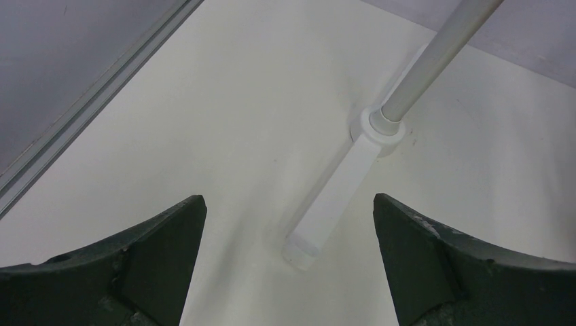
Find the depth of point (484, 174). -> Roughly 14.5 in from the viewpoint.
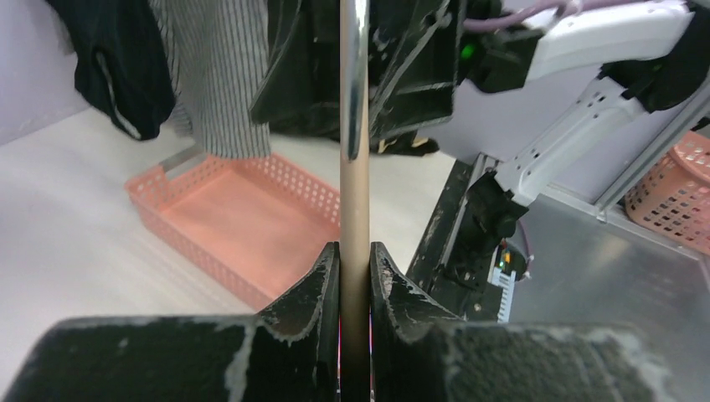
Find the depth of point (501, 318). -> Roughly 22.2 in from the viewpoint.
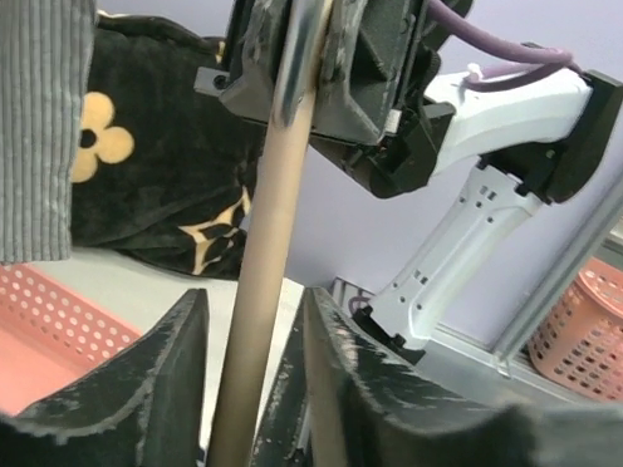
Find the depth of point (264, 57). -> Roughly 5.2 in from the viewpoint.
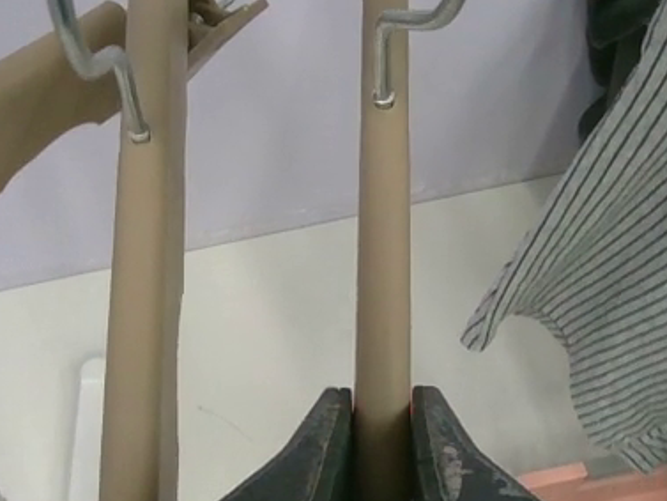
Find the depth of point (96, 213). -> Roughly 24.5 in from the viewpoint.
